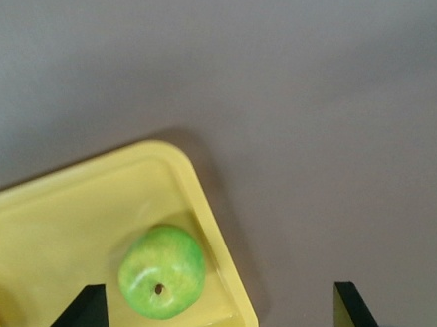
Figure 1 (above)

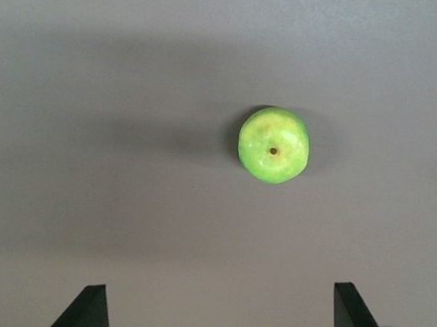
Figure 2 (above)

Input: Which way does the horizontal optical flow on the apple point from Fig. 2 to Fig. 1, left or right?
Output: left
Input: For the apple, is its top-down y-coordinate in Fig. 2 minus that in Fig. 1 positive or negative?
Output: negative
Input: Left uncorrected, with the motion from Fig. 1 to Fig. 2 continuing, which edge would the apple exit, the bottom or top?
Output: top
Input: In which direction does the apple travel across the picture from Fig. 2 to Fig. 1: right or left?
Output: left
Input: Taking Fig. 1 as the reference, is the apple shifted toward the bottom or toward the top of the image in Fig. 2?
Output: toward the top
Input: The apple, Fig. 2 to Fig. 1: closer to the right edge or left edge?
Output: left edge
